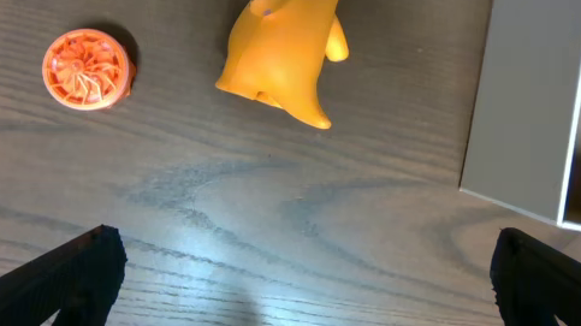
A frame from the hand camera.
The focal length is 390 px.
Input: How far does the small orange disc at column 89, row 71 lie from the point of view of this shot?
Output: 24.5 cm
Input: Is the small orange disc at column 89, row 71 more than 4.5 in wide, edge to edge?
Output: no
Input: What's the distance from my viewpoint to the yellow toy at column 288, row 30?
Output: 22.0 cm
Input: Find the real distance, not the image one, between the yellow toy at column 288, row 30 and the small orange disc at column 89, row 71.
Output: 13.0 cm
